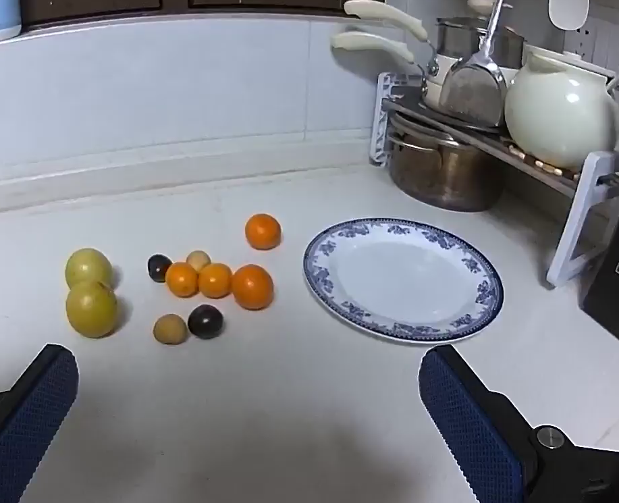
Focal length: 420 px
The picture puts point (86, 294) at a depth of 30.5 cm.
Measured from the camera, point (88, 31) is 43.0 cm away.
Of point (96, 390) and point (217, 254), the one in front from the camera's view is point (96, 390).
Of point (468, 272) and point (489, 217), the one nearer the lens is point (468, 272).
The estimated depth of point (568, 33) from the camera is 48.8 cm.
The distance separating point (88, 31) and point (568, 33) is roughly 70.2 cm.
